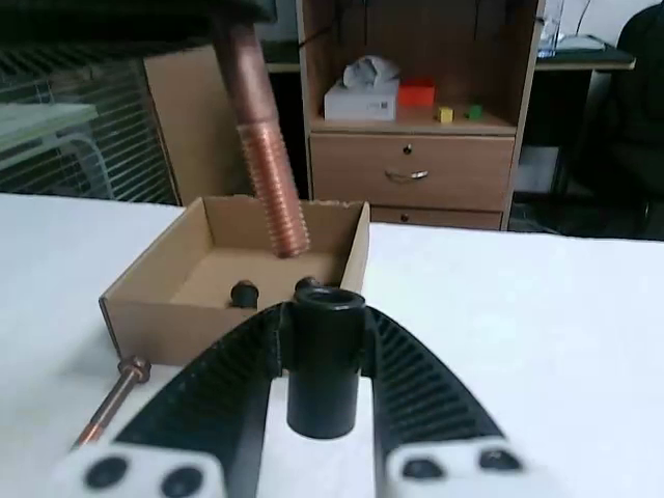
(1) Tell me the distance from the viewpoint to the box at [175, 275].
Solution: 36.8 cm
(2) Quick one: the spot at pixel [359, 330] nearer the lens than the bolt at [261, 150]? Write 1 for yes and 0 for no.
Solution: 0
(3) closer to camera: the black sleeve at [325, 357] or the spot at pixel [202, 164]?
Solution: The black sleeve at [325, 357]
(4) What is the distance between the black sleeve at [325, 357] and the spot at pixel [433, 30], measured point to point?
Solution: 129.7 cm
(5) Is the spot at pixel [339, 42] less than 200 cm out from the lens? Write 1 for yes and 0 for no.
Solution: 1
